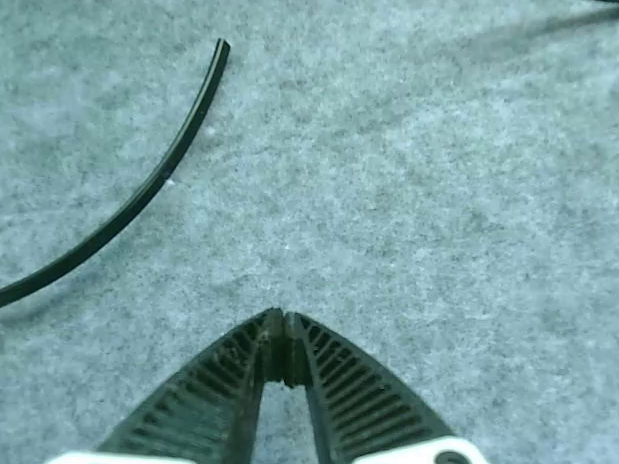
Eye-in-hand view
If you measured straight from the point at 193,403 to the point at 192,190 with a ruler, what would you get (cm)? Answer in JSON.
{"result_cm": 8.4}

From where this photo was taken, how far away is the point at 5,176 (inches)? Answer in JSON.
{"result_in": 6.3}

